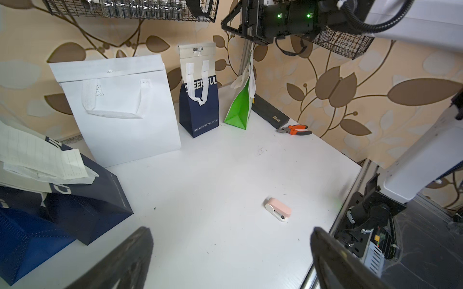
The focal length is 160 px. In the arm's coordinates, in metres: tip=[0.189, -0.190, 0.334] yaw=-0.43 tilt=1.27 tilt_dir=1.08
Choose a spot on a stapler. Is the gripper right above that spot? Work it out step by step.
Stapler: at (277, 210)
Spot straight below the gripper: below the picture
Offset right in the picture ≈ 0.177 m
Offset up in the picture ≈ 0.159 m
Picture right, in the arm's axes = (cos(yaw), sin(yaw)) = (cos(-0.43), sin(-0.43)) = (0.909, -0.417)
Picture up, in the arm's axes = (-sin(yaw), cos(yaw)) = (0.417, 0.909)
Move = offset right · picture right + offset up · picture up = 0.177 · (0.909, -0.417) + 0.159 · (0.417, 0.909) = (0.227, 0.071) m
Target = tip + move = (0.189, -0.190) + (0.227, 0.071) = (0.416, -0.119) m
Length of the move = √(0.227² + 0.071²) = 0.238 m
Lined up (within 0.02 m)? 0.238 ≥ 0.02, so no
